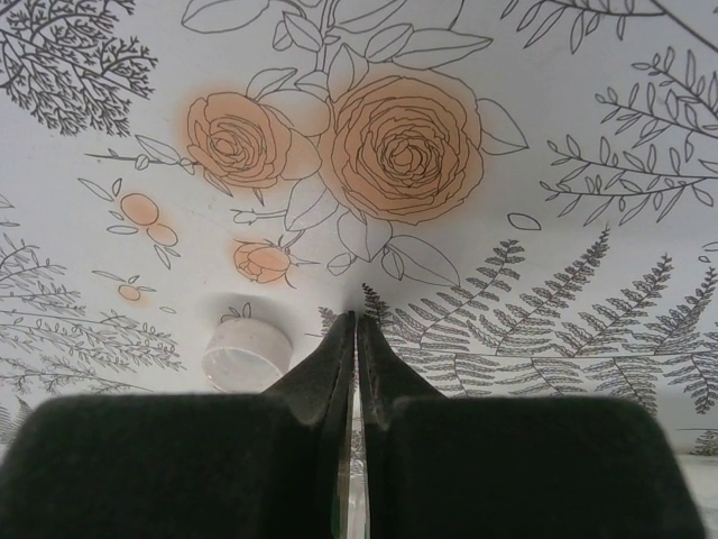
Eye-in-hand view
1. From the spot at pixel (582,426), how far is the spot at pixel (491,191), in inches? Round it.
3
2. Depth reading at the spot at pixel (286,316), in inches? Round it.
6
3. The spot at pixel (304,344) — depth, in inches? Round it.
6
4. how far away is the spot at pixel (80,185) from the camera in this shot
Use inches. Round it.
5
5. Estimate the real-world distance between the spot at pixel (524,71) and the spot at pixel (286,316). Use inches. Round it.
4
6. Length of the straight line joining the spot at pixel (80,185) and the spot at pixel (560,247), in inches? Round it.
5
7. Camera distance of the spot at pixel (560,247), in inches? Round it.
5
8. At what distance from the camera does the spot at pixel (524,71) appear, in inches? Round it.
4
